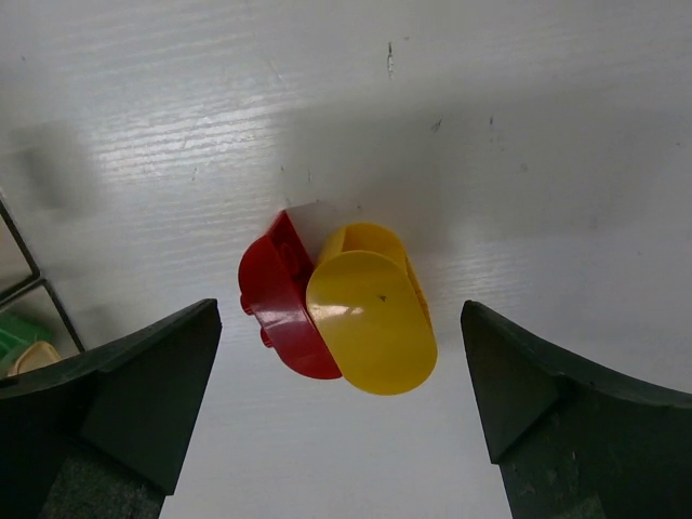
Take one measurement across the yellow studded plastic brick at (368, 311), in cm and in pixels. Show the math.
Physical span ≈ 6.7 cm
Edges: (336, 231), (401, 391)
Span in the image = √((401 - 336)² + (391 - 231)²) = 173 px
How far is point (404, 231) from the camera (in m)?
0.174
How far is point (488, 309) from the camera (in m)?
0.131
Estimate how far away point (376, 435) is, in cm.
21.6
